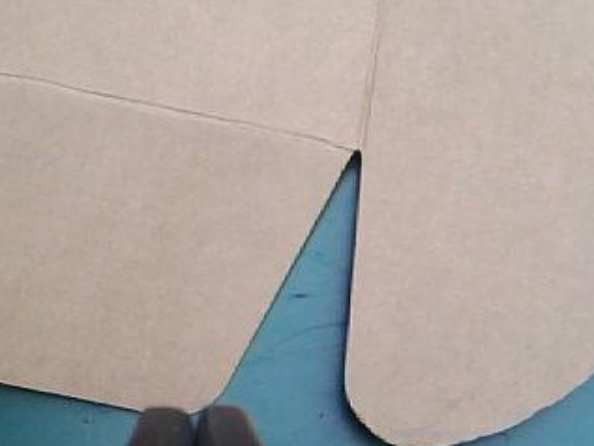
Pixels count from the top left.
(1) Does the point at (x=323, y=122) appear closer to the camera than the point at (x=203, y=435) in this picture?
A: No
B: Yes
Solution: A
(2) Does the point at (x=493, y=47) appear closer to the camera than the point at (x=150, y=381) in this picture?
A: Yes
B: No
Solution: B
(3) Does the point at (x=568, y=2) appear closer to the camera than the point at (x=62, y=349) in this picture?
A: Yes
B: No
Solution: B
(4) Say whether the point at (x=536, y=323) is located less than 0.1 m from the camera that shot this.
A: No
B: Yes
Solution: A
